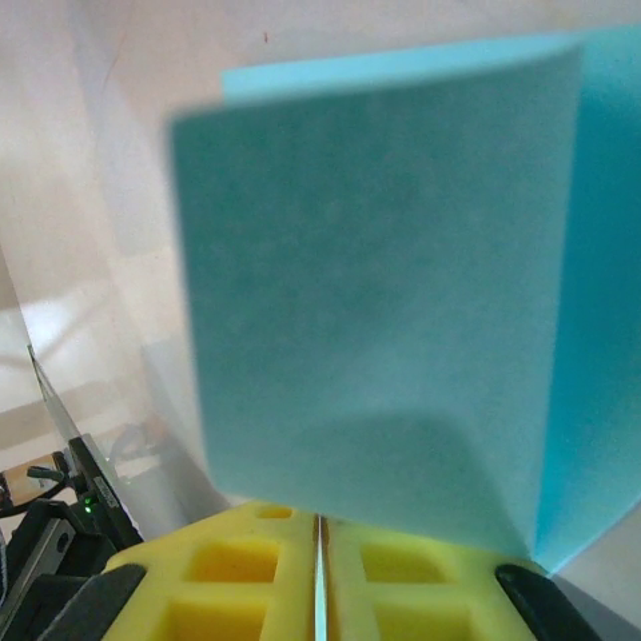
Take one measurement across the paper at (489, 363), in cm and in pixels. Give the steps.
Physical size ≈ 5.9 cm
Opposite edges: (456, 46), (510, 551)
Apparent size = √((510 − 456)² + (551 − 46)²) = 508 px
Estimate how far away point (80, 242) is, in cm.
22.4
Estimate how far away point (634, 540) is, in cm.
5.3
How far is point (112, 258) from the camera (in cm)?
18.7
